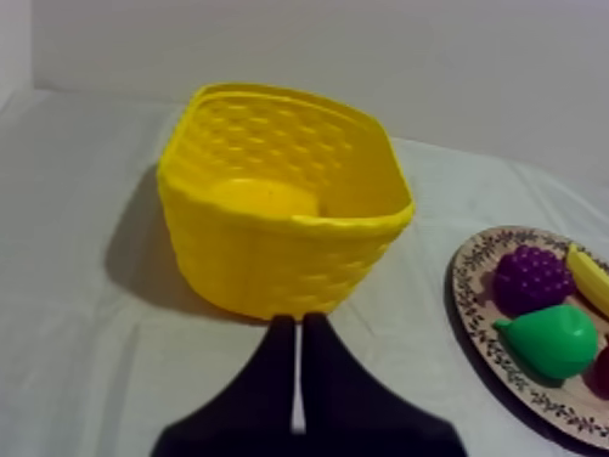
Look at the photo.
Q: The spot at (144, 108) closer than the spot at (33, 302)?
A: Nope.
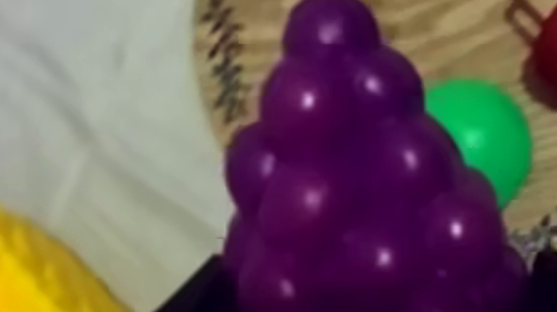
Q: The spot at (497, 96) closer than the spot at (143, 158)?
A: Yep.
